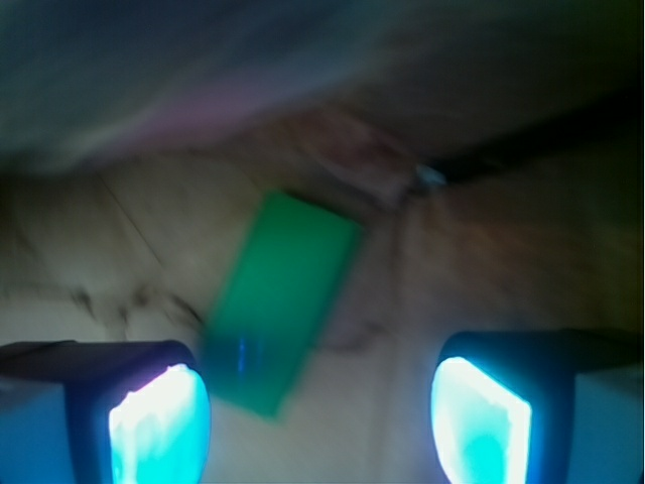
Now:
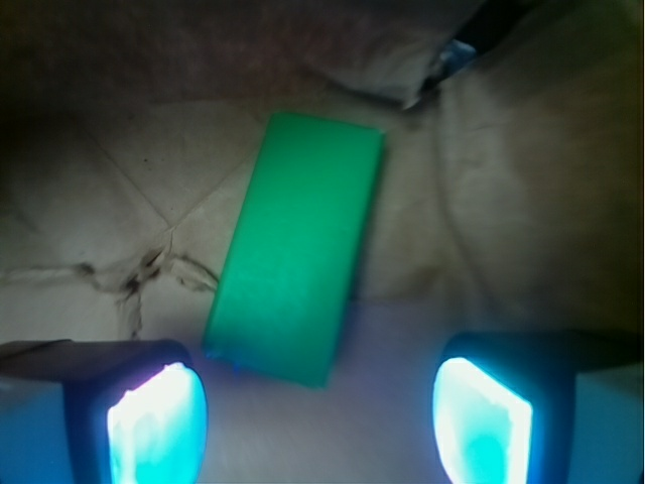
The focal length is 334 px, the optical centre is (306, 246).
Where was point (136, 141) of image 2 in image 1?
[139, 183]
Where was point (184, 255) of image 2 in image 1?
[171, 291]
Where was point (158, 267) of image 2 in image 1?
[146, 299]
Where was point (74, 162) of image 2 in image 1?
[79, 194]
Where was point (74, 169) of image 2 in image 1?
[78, 200]
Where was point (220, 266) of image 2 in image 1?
[203, 305]
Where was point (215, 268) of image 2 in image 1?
[197, 306]
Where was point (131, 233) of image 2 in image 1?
[126, 266]
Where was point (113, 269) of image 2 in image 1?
[106, 297]
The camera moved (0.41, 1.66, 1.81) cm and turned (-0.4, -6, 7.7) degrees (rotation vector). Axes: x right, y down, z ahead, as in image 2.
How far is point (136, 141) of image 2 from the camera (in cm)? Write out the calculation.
Match in image 1: (139, 183)
Lens distortion: small
With the camera's turn undone = (139, 183) rotated by (0.4, 6, -7.7) degrees = (174, 203)
Parallax in y = 203 - 141 = 62 px
Pixels from centre = 203 - 246 = -43 px
Depth = (focal length * move down - pixels from centre * move ahead) / parallax = (334 * 1.66 - (-43) * 1.81) / 62 = (554.44 - (-77.83)) / 62 = 632.27 / 62 = 10.2 cm
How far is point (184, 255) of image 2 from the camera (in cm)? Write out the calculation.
Match in image 1: (171, 291)
Lens distortion: small
With the camera's turn undone = (171, 291) rotated by (0.4, 6, -7.7) degrees = (217, 302)
Parallax in y = 302 - 255 = 47 px
Pixels from centre = 302 - 246 = 56 px
Depth = (focal length * move down - pixels from centre * move ahead) / parallax = (334 * 1.66 - 56 * 1.81) / 47 = (554.44 - 101.36) / 47 = 453.08 / 47 = 9.6 cm
